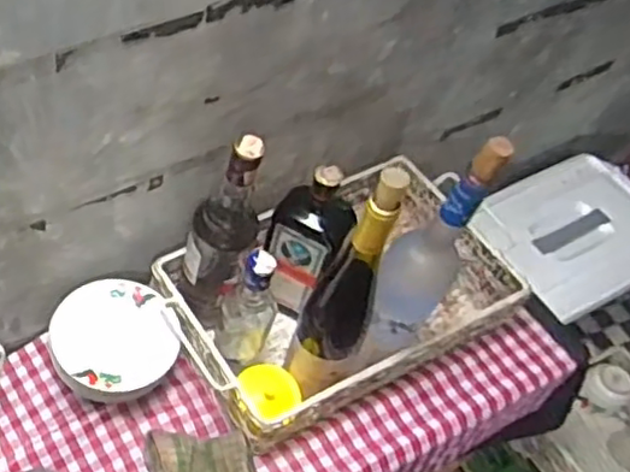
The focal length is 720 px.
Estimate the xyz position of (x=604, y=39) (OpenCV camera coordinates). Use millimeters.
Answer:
(427, -298, 1308)

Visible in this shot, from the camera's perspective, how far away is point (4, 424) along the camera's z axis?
0.799 meters

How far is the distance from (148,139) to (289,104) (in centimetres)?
19.1

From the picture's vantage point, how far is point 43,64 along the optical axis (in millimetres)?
590

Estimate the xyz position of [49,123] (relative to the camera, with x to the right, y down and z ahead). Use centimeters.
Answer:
(-24.4, -10.5, 64.0)

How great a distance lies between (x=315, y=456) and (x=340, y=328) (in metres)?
0.167

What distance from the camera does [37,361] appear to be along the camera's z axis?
849 millimetres

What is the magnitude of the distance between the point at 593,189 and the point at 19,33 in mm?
1198

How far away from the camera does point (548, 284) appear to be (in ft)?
4.570

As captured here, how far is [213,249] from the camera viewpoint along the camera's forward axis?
0.803 meters

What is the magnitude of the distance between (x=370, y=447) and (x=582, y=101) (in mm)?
846

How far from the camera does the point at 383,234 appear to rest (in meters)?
0.673

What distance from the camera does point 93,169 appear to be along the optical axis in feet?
2.388

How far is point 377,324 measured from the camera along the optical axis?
83.4cm

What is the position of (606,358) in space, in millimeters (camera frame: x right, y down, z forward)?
(516, 235, 1485)

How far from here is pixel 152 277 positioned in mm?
885

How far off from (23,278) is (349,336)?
375 mm

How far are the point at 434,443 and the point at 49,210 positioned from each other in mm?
547
